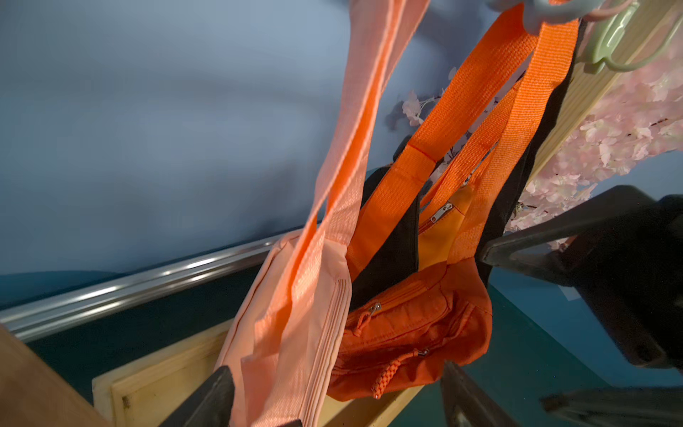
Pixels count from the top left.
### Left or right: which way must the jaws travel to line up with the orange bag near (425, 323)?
right

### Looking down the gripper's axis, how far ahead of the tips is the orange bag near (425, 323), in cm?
~14.9cm

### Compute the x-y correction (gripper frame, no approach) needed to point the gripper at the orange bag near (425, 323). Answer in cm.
10.8cm to the right / 14.1cm down

